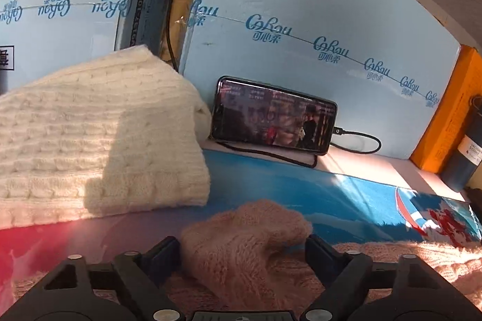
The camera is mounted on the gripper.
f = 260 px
### Who's farther from the camera here, the cream sweater or the phone?
The phone.

### The light blue carton seen at (294, 13) is how far from the camera?
24.3 centimetres.

### Would the phone make it through a 9 centimetres-wide passage? Return a boolean.
True

